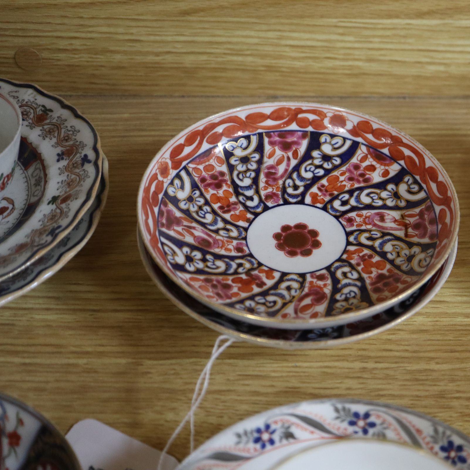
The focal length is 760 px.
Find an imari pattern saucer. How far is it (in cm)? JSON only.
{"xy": [296, 213], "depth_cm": 33.9}
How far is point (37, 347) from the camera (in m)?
0.295
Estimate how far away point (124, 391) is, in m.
0.285
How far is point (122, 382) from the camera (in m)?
0.287
